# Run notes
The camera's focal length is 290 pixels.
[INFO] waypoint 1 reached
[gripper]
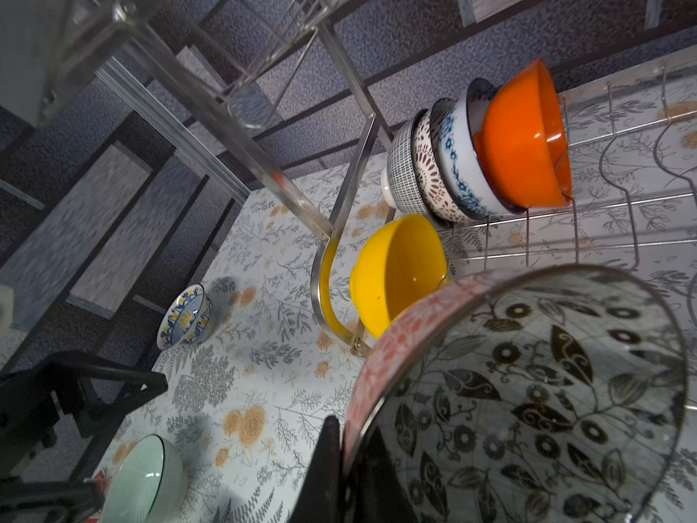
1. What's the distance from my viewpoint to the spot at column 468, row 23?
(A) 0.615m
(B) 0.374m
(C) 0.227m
B
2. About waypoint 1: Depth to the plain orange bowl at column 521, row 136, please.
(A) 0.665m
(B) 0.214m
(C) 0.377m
B
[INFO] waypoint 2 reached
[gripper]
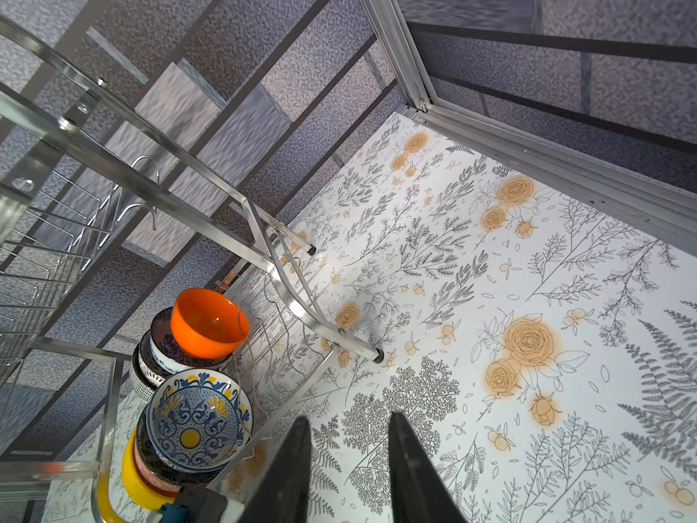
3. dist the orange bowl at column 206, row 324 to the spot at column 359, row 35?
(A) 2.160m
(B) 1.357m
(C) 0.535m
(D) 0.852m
C
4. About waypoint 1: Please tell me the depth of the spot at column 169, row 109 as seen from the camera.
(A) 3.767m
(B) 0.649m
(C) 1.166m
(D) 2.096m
B
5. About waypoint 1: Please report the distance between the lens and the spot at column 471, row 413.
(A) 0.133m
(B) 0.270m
A
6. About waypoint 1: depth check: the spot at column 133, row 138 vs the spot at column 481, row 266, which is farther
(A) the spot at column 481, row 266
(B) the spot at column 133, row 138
B
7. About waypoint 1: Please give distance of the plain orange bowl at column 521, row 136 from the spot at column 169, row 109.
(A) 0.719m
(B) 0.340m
A
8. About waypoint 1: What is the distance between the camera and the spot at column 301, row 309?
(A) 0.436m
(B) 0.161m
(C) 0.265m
A
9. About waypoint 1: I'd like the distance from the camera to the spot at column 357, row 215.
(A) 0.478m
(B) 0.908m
A
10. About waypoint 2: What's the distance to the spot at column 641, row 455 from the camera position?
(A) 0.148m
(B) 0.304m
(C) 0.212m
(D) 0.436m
C
